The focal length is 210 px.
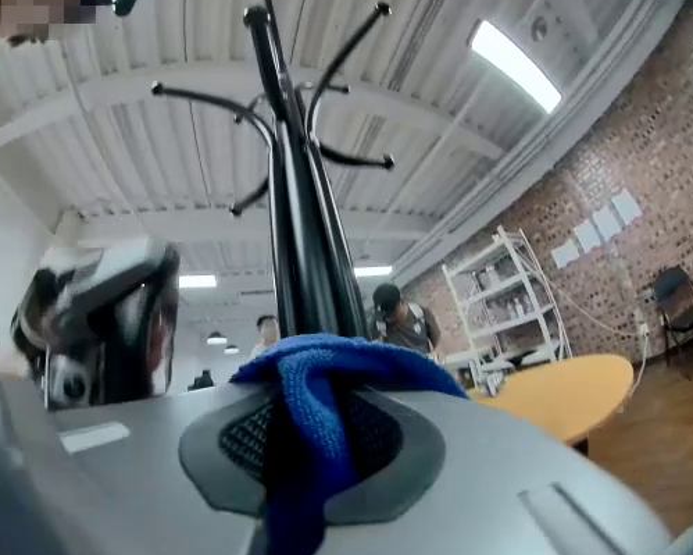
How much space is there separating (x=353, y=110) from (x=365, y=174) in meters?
0.854

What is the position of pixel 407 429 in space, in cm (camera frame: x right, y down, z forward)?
(2.8, 6.5, 8.0)

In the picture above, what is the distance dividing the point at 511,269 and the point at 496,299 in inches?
19.60

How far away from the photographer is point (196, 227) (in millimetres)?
2110

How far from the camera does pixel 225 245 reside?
297.4cm

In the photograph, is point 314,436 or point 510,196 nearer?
point 314,436

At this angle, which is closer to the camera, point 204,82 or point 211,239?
point 204,82

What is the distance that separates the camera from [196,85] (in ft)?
2.767

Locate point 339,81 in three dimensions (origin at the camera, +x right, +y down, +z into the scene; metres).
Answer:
(-0.010, -1.447, 1.197)

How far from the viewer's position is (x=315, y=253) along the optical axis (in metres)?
0.145

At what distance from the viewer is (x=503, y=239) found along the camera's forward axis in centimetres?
209.4

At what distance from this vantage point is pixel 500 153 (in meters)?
1.986

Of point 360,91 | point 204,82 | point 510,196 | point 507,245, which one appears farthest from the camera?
point 510,196

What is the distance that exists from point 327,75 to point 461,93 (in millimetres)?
2380

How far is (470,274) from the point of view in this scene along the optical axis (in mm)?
3175

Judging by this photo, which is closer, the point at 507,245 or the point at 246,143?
the point at 246,143

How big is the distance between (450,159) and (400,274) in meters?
2.798

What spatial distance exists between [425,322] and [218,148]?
2339 millimetres

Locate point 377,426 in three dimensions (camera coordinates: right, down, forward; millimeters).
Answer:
(15, 66, 84)

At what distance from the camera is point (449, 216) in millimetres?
2881

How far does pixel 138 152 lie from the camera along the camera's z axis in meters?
1.206

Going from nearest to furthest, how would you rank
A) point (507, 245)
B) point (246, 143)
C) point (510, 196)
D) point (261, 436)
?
point (261, 436), point (246, 143), point (507, 245), point (510, 196)

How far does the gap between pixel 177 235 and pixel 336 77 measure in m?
2.358
